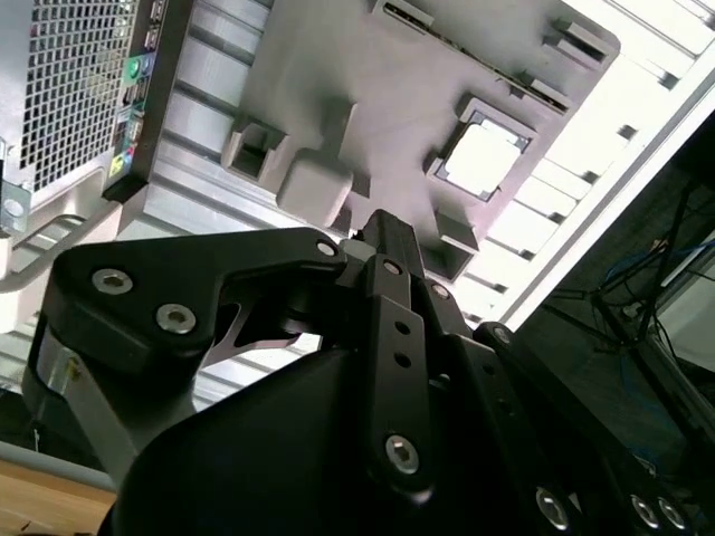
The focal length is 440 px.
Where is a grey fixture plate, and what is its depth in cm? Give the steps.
Pixel: (326, 50)
Endpoints: (267, 25), (540, 157)
Size in pixels = sqrt((540 - 267)^2 + (157 - 25)^2) = 303 px
True size: about 21.6 cm
Distance = focal length * true size / size in pixels = 440 * 21.6 / 303 = 31.4 cm
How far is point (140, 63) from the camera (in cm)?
27.7
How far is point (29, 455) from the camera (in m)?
0.837
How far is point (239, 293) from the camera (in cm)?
9.8
